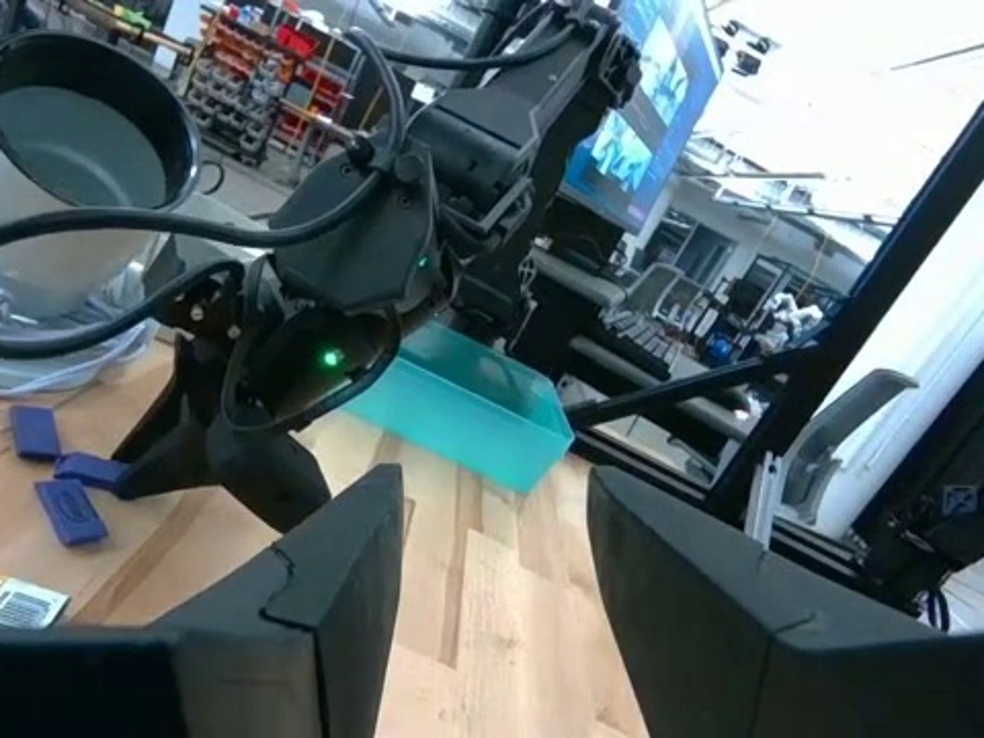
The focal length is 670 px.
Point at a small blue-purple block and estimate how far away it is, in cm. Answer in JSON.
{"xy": [83, 468], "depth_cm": 32.1}
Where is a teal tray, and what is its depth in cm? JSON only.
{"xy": [460, 400], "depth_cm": 56.5}
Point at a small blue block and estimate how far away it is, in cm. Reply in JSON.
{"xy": [76, 523], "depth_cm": 29.3}
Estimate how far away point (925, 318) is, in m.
2.961
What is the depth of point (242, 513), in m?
0.348
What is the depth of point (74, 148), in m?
0.402
